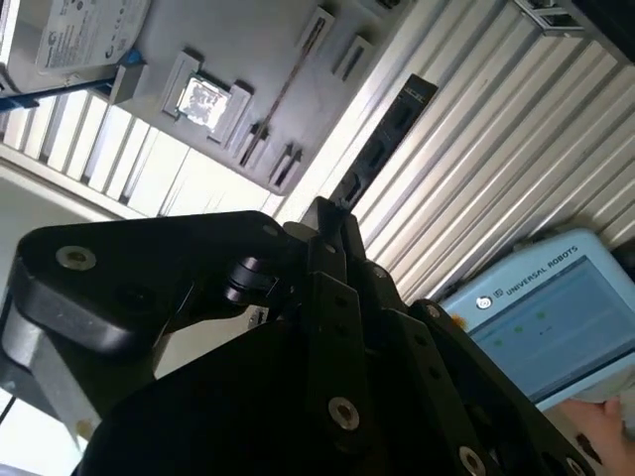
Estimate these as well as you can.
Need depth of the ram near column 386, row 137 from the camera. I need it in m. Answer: 0.140
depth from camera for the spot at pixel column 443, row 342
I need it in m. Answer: 0.104
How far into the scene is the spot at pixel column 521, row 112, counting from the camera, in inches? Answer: 13.9
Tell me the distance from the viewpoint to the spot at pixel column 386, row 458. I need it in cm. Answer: 6.2
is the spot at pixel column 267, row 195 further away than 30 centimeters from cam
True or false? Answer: True
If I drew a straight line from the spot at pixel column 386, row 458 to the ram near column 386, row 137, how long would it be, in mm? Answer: 106
